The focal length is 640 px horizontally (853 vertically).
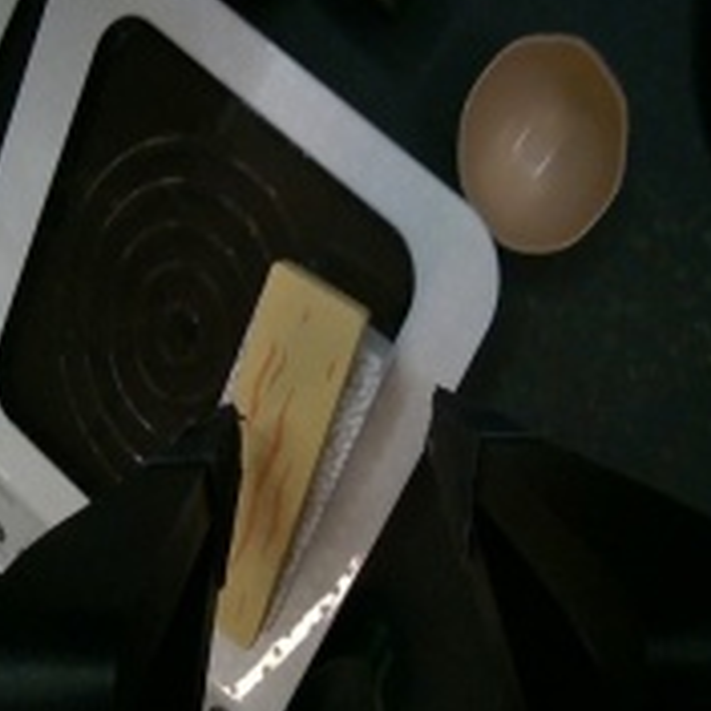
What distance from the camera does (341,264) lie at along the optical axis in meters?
0.196

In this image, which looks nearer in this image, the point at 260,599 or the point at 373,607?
the point at 260,599

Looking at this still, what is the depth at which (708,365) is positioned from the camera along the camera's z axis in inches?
7.78

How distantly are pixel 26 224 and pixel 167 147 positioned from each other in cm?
5.5

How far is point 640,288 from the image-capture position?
0.653ft

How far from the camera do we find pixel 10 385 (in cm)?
22.6

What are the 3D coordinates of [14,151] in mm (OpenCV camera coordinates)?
(-117, -53, 208)

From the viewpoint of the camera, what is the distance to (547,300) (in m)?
0.204

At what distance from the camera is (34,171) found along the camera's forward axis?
208 mm

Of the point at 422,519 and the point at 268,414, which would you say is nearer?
the point at 268,414

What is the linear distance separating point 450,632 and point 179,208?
5.58 inches

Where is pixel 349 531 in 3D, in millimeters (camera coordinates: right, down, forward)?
(-2, 40, 195)

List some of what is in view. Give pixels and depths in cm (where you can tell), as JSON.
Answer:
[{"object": "egg sushi", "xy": [296, 450], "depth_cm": 15.8}, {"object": "white scale", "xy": [151, 248]}]

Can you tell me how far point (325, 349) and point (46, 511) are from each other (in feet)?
0.418

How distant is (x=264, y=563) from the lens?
164mm

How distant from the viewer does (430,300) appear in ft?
0.614

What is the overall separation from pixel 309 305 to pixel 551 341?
0.293 feet
